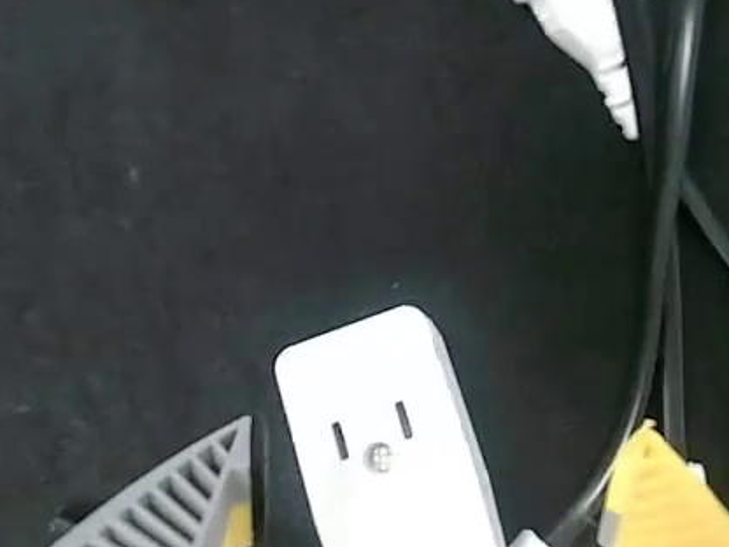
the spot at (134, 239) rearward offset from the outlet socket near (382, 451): 21 millimetres
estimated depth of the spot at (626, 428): 164 millimetres
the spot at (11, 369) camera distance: 151 millimetres
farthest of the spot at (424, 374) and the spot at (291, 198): the spot at (291, 198)
